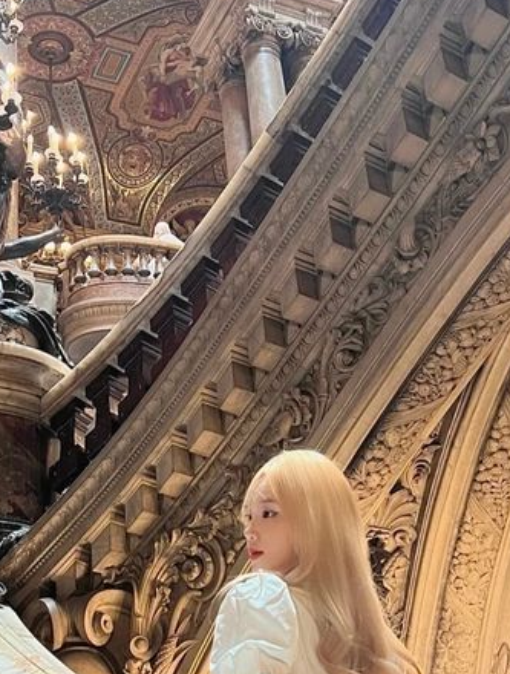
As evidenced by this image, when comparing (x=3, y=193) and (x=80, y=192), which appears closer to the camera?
(x=3, y=193)

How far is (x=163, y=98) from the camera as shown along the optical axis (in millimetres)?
16494

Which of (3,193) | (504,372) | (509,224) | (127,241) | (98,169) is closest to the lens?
(509,224)

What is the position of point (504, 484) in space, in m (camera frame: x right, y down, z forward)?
(1.03, 0.61, 4.02)

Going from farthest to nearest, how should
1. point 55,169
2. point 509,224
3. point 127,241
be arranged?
point 127,241
point 55,169
point 509,224

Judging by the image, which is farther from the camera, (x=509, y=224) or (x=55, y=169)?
(x=55, y=169)

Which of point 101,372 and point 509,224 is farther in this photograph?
point 101,372

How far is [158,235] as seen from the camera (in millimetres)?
13382

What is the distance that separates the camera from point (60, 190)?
21.0ft

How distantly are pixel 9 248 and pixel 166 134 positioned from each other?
12.1m

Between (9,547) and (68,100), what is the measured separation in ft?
44.0

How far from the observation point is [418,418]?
3.66 meters

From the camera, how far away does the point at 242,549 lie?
3625mm

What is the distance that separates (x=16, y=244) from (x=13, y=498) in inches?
62.8

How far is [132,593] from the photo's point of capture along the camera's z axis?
3727 millimetres

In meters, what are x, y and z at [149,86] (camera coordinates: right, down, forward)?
(-1.68, -3.95, 16.30)

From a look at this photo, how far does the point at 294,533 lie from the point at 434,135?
212 centimetres

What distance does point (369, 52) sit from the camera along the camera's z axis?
3284 mm

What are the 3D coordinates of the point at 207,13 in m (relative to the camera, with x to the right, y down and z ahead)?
(-0.54, -3.67, 11.79)

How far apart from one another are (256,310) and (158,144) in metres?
14.0

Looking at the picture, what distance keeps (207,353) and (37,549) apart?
3.25ft

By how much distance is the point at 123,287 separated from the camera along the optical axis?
1246cm

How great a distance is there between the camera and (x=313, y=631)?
4.17ft
